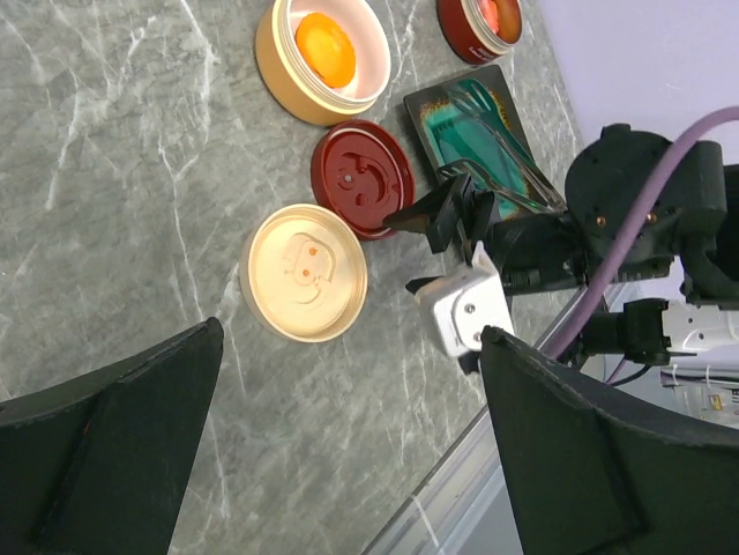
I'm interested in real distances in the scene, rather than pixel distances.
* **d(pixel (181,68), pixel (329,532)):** 16 in
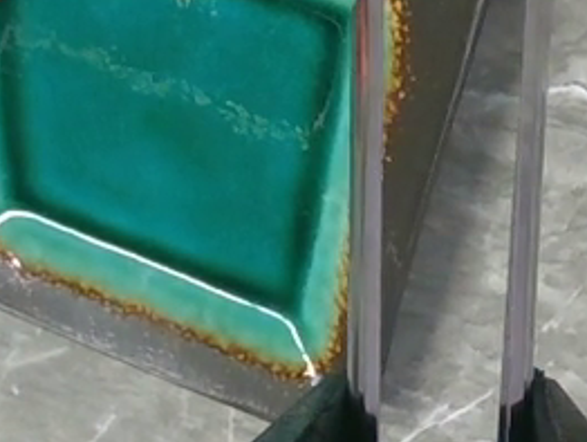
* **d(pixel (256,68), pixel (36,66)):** 3 in
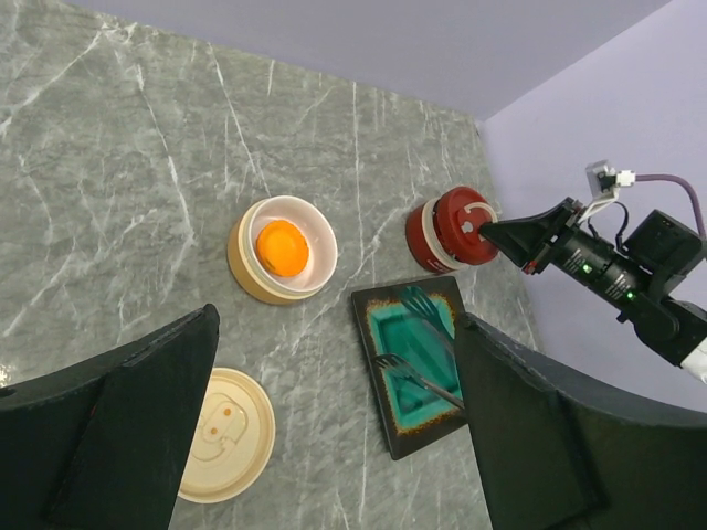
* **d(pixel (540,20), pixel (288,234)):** 21 in
